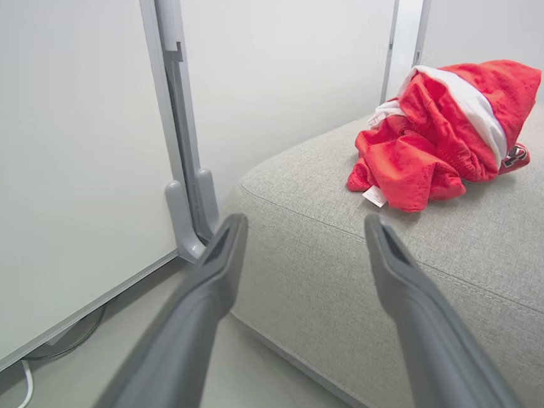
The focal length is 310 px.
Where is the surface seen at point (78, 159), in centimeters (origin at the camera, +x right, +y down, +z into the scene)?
(-30.3, -7.0, 52.4)

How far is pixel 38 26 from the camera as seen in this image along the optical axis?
0.433 m

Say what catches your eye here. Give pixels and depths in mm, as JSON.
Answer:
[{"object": "seat", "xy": [510, 249], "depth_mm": 261}]

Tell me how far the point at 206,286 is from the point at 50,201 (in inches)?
21.29

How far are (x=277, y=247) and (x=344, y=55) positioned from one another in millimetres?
877

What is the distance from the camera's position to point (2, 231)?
1.562ft

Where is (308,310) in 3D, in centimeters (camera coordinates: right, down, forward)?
(4.5, 13.1, 37.6)

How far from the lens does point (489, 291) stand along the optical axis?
246mm

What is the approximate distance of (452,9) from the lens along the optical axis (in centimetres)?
97.8

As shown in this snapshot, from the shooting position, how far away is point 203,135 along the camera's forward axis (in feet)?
2.291

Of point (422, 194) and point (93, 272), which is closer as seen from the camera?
point (422, 194)

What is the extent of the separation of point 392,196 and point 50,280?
1.832ft

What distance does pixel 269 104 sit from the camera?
0.824 metres

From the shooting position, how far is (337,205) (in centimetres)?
35.9

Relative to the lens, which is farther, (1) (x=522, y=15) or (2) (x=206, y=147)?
(1) (x=522, y=15)

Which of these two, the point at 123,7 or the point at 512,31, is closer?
the point at 123,7

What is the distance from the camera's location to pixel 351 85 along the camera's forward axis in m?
1.115

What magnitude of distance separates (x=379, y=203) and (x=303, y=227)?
9.4cm
